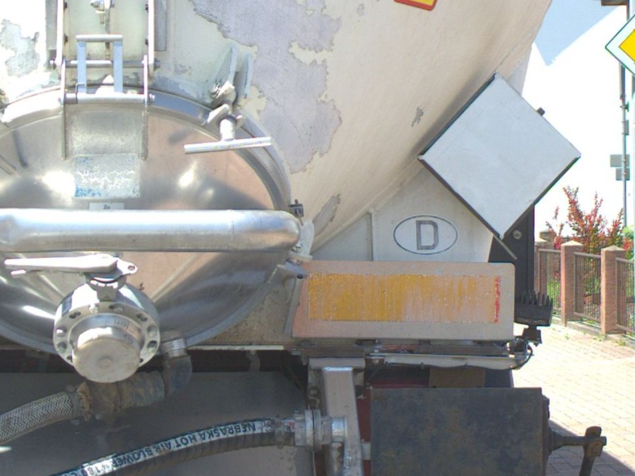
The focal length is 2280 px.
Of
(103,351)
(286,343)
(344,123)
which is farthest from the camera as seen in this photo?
(286,343)

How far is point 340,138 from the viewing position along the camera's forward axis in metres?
5.28

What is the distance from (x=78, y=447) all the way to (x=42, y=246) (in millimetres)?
895

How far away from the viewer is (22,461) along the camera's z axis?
5424 millimetres

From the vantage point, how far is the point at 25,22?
197 inches

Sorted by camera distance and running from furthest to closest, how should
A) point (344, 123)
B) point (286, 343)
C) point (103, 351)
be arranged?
point (286, 343)
point (344, 123)
point (103, 351)

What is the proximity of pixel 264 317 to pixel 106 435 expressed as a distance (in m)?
0.48

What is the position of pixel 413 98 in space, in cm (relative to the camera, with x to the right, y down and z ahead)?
(23, -33, 548)

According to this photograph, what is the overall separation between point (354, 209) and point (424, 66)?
1.26 feet

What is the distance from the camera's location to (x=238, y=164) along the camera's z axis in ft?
15.8

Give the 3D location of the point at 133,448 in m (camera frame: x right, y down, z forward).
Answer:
(-0.46, 0.52, 5.65)

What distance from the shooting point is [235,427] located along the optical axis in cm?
575

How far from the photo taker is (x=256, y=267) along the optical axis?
16.0 ft

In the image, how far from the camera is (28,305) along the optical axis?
18.0ft

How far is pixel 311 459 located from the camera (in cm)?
525

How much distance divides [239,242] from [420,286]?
0.97 m

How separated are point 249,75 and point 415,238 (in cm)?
98

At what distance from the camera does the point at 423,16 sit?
540 cm

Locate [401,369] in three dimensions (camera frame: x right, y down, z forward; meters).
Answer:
(0.21, 0.33, 5.74)

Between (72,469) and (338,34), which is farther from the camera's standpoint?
(72,469)

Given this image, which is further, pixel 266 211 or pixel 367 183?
pixel 367 183

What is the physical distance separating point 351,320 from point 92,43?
107cm

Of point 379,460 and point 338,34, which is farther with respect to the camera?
point 379,460
